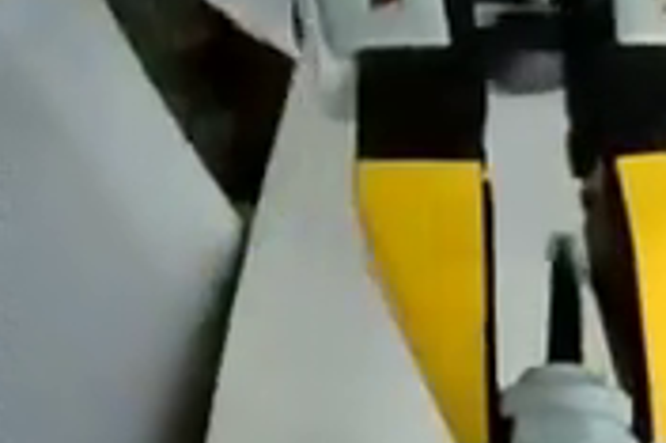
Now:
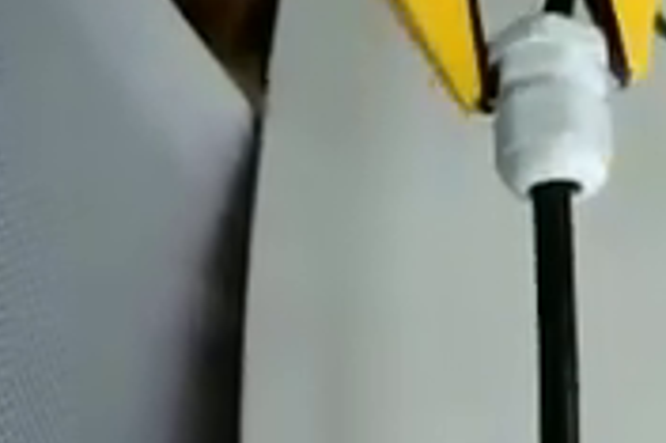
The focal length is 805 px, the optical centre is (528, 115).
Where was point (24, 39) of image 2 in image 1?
[8, 147]
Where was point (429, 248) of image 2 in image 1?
[398, 403]
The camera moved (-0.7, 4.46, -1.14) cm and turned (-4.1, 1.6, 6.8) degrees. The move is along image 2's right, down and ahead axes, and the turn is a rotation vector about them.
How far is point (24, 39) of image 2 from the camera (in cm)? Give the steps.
Match in image 1: (8, 147)
Lens distortion: too large to triangulate
Estimated depth ≈ 25.3 cm
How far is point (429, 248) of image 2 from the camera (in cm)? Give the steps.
Match in image 1: (398, 403)
Lens distortion: too large to triangulate
Estimated depth ≈ 31.8 cm
